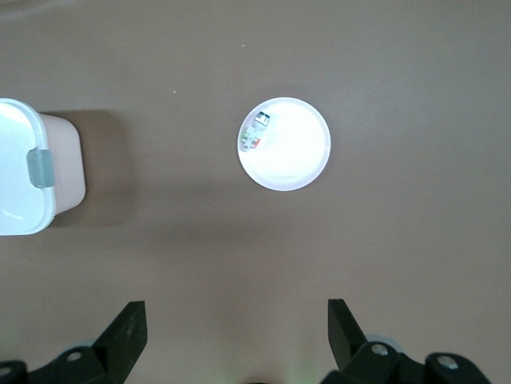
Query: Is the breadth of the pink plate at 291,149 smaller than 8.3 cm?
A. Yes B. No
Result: B
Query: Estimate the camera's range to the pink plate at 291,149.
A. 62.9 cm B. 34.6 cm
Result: A
